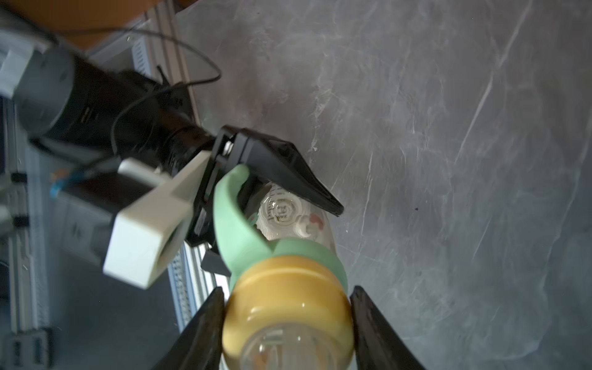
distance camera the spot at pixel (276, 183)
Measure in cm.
14
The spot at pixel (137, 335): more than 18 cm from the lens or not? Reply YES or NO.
YES
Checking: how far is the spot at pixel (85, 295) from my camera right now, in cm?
44
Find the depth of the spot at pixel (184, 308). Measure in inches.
15
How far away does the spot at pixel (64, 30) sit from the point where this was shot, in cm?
48
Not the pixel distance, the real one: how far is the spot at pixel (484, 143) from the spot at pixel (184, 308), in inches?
22
